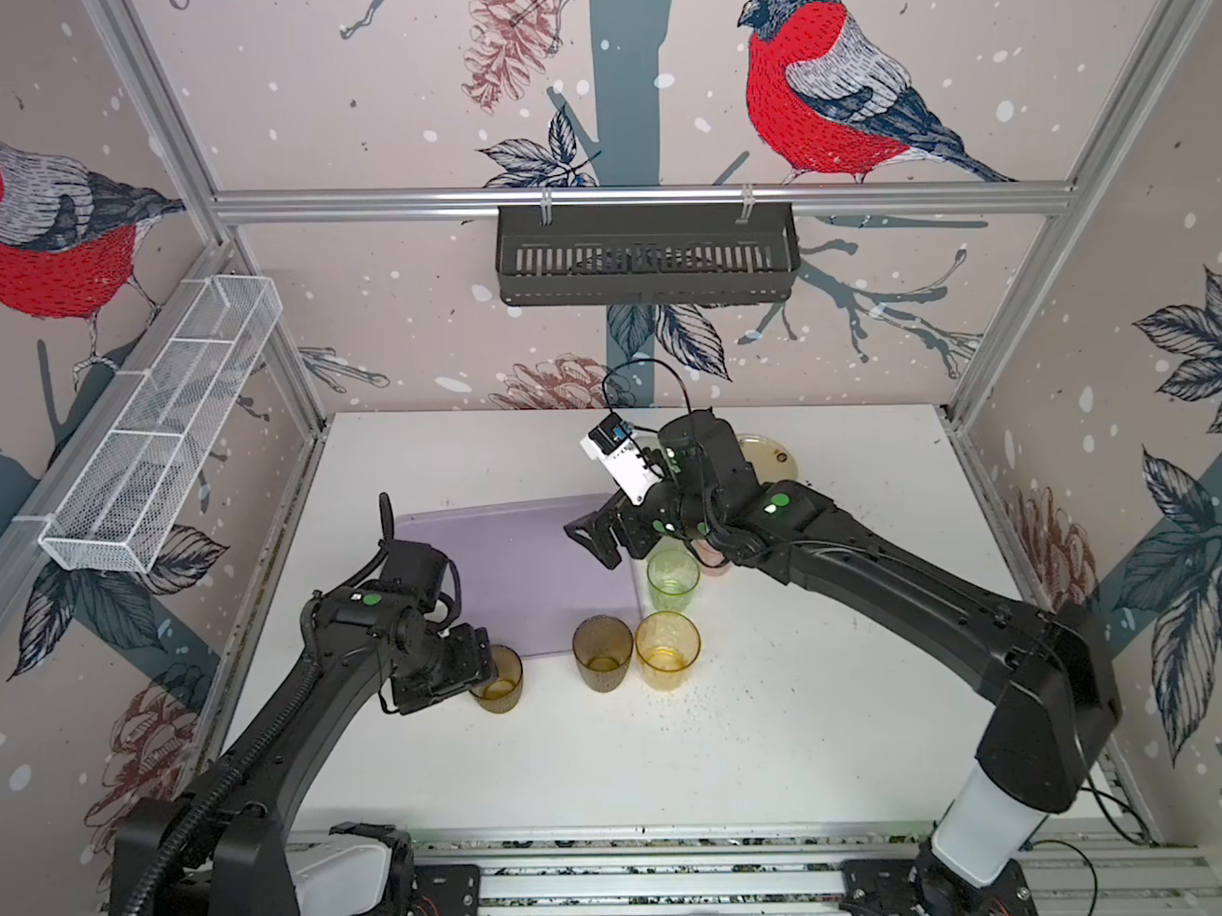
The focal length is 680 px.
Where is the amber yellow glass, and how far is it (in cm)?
(667, 644), 93.0 cm
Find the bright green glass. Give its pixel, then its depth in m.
(671, 577), 0.989 m
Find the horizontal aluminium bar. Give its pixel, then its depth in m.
(490, 202), 0.932 m
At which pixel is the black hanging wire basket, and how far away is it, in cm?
(644, 258), 105.9 cm
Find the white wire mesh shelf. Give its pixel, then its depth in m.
(158, 420), 0.797 m
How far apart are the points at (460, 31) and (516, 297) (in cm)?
31.6
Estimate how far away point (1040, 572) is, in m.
1.048
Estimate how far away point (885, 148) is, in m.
0.916
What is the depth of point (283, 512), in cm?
116.4
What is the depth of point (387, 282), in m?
1.068
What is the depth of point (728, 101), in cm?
88.1
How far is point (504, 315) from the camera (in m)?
1.118
